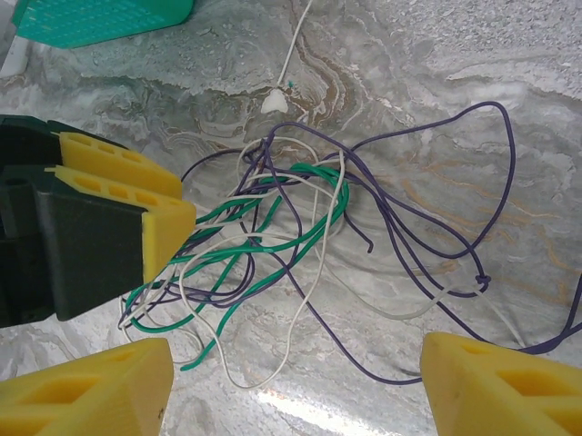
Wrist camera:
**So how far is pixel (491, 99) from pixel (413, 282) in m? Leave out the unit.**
0.101

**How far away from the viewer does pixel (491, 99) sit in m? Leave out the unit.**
0.179

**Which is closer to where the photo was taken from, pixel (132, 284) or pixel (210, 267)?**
pixel (132, 284)

